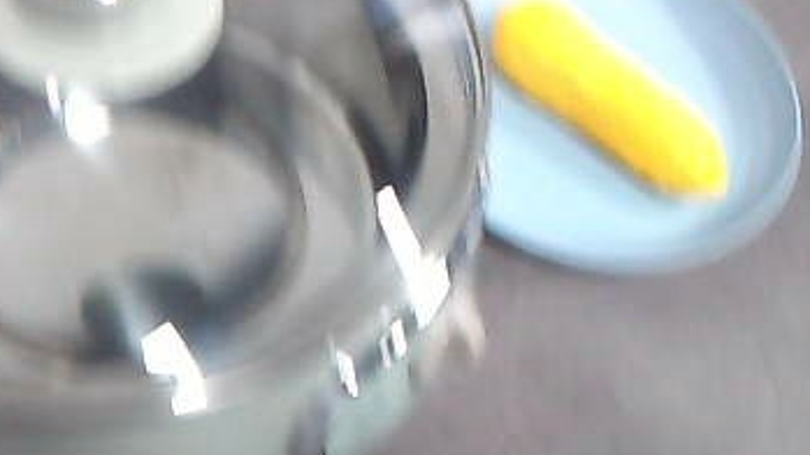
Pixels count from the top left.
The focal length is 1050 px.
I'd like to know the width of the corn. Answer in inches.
I'd say 1.6 inches.
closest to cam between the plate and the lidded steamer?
That would be the lidded steamer.
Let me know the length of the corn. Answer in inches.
Around 5.3 inches, longest side.
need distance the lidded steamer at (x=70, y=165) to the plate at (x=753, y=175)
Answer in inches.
11.9 inches
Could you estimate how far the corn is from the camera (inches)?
Depth: 18.9 inches.
